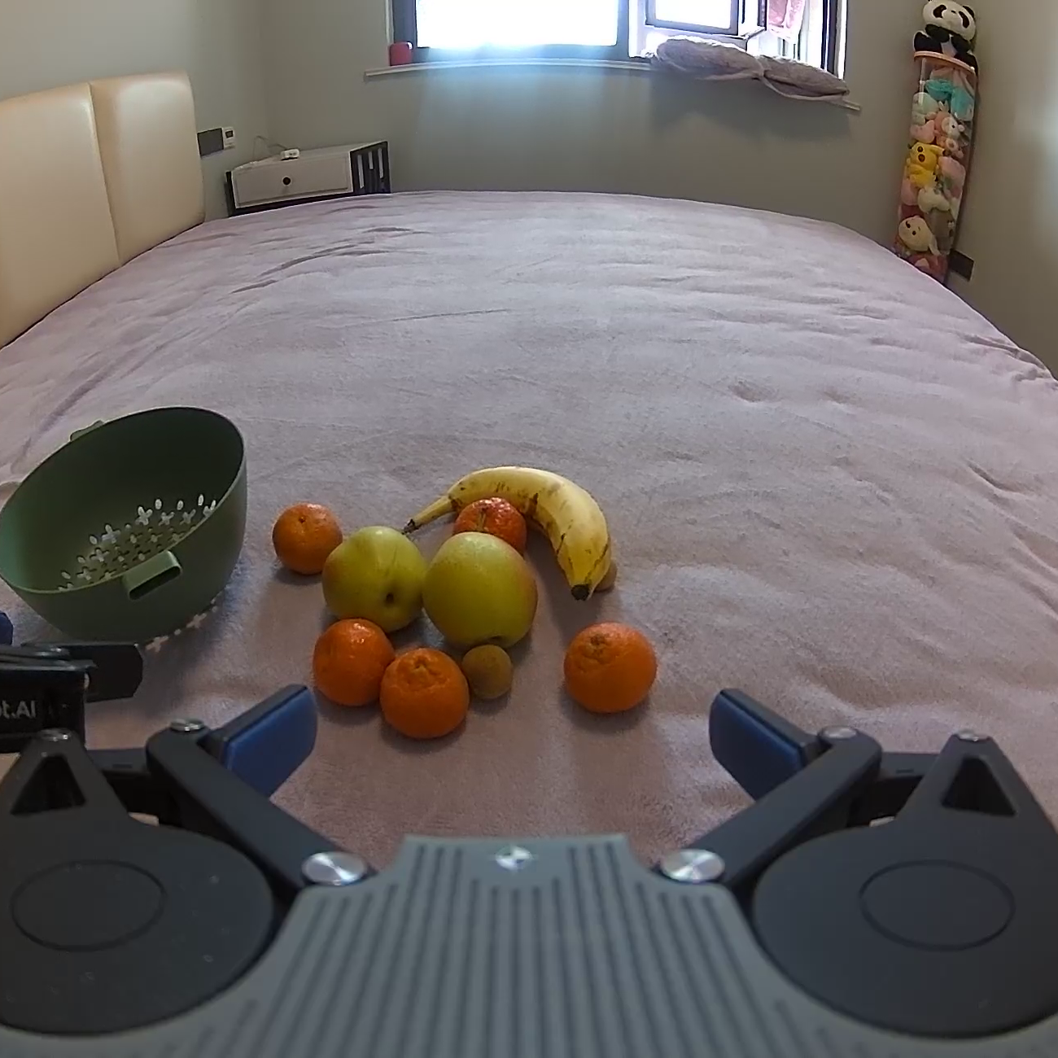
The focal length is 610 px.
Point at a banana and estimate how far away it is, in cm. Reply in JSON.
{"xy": [565, 513], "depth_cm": 36.3}
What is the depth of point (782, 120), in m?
1.715
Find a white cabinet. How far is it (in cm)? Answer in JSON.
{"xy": [304, 176], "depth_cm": 166.3}
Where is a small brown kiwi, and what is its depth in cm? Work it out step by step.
Location: (487, 670)
Edges: (478, 646), (500, 696)
Apparent size = sqrt((500 - 478)**2 + (696 - 646)**2) = 55 px
Physical size ~ 2.8 cm
Depth = focal length * physical size / apparent size = 610 * 2.8 / 55 = 31.1 cm
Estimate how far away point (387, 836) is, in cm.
25.5
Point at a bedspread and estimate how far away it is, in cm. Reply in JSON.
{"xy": [768, 391], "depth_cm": 55.9}
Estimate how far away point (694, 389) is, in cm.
55.9
